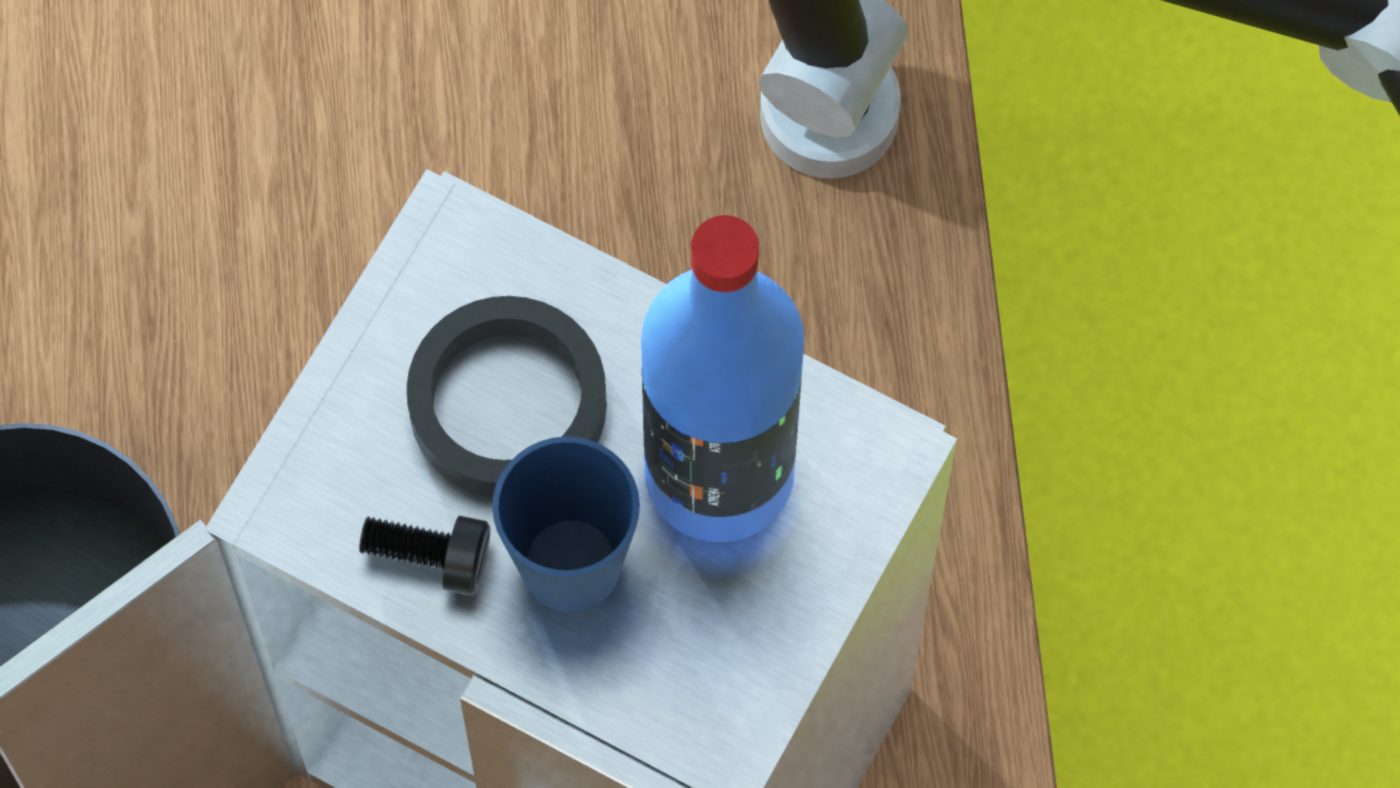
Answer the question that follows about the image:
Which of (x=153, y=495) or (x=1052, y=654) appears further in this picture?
(x=1052, y=654)

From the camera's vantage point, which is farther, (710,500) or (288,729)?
(288,729)

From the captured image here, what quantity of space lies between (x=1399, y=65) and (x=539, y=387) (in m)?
0.67

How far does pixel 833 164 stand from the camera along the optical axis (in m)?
2.65

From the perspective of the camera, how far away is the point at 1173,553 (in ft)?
11.43

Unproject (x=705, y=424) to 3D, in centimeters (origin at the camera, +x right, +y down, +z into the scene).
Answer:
(0.3, 1.4, 194.1)

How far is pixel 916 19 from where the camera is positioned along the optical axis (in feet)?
8.89

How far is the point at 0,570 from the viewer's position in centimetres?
257.5

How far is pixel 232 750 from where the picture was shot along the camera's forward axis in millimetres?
2405

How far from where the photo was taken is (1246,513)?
137.68 inches

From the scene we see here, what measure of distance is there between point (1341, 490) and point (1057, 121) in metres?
0.41

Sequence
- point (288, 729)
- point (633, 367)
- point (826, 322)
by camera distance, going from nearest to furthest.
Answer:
point (633, 367), point (288, 729), point (826, 322)

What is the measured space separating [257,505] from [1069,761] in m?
1.44

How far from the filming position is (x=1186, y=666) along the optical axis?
3.45 metres

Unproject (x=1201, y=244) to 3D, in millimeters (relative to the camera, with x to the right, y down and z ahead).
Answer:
(430, -128, 3581)

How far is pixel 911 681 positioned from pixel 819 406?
0.44 m

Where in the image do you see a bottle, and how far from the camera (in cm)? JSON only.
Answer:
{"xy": [721, 389], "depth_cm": 191.5}

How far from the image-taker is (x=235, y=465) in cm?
260.3

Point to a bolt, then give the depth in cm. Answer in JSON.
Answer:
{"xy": [433, 549], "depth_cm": 207.3}
